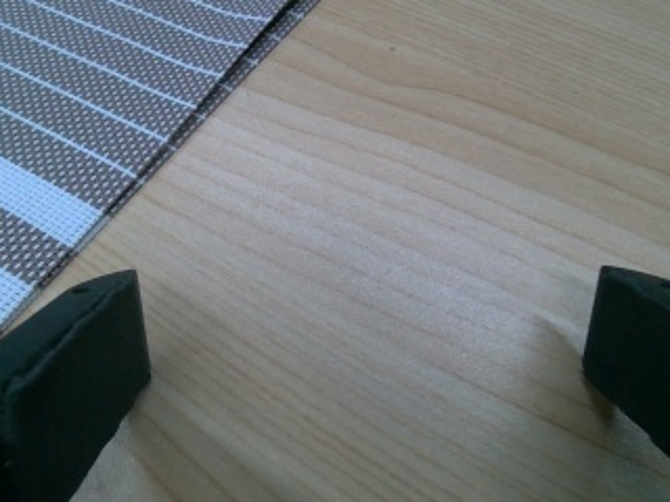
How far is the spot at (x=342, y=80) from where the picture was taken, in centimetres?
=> 13.9 centimetres
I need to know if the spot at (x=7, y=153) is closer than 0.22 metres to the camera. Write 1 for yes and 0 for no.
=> 1
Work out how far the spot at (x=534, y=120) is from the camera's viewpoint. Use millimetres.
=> 134 millimetres
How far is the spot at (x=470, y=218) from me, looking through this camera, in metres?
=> 0.118 metres
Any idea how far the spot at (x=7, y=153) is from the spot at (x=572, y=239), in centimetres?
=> 15.3 centimetres
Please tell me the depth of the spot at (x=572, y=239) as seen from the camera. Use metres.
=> 0.116 metres
